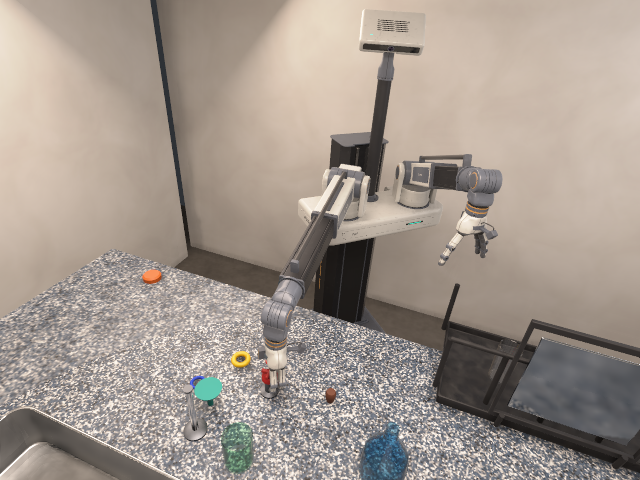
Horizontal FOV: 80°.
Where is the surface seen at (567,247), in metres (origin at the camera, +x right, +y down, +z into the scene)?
(1.369, 0.041, 2.126)

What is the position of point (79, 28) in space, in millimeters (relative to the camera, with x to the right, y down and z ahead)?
(-1148, -1010, 1834)

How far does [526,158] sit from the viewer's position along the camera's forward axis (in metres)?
1.985

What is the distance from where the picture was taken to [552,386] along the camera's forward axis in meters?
0.918

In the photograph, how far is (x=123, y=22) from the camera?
2.048m

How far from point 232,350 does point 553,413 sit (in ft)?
2.959

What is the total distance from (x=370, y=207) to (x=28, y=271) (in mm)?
1691

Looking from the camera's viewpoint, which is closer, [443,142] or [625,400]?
[625,400]

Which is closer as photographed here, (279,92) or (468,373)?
(468,373)

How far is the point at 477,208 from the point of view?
3.408 feet

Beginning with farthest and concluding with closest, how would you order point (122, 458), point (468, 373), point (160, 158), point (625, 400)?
1. point (160, 158)
2. point (468, 373)
3. point (625, 400)
4. point (122, 458)

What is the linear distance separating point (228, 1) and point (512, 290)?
237.4 centimetres

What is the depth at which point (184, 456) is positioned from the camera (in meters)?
0.934

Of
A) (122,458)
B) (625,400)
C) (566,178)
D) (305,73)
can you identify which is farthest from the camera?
(305,73)

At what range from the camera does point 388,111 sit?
2.121 metres

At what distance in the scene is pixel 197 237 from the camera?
314.9 cm

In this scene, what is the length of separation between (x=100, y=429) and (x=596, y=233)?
2.343 metres

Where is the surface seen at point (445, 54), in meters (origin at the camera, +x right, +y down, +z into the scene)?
(0.618, -0.914, 1.893)

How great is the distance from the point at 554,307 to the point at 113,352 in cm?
234.9

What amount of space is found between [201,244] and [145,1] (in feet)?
5.613

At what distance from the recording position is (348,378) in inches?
45.52

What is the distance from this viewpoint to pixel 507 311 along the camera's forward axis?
2.450 m

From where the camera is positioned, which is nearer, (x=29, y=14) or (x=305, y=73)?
(x=29, y=14)
